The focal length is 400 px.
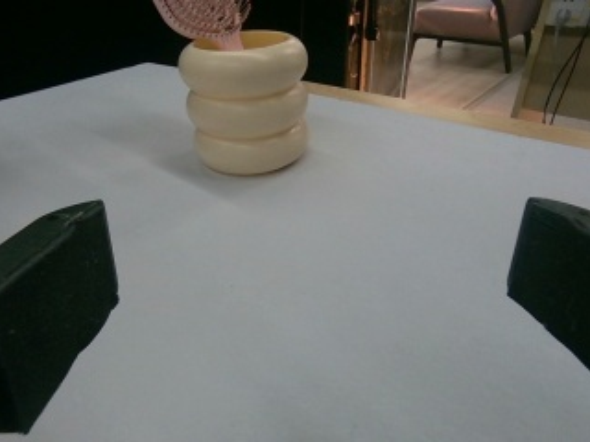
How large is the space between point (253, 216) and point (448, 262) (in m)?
0.13

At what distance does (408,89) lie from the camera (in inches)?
107.53

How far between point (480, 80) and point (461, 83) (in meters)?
0.15

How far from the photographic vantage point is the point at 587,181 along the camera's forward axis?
0.31 metres

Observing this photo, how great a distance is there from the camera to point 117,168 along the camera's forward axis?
0.36 metres

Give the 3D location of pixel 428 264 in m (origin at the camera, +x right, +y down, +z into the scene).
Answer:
(0.079, 0.025, 0.238)

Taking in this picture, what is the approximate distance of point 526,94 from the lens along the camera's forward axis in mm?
1380

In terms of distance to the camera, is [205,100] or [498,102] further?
[498,102]

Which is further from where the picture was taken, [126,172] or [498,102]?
[498,102]

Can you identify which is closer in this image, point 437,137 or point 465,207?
point 465,207

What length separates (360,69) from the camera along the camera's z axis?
158.1 cm

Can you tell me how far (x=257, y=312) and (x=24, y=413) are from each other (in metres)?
0.15

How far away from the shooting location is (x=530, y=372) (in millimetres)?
177

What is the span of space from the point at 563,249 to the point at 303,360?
13.4 centimetres

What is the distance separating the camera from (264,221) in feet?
0.93

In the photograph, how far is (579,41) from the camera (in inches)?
48.35

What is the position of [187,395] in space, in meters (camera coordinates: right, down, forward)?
(-0.047, 0.076, 0.174)

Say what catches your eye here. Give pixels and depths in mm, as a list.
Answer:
- cup [244,102]: 301 mm
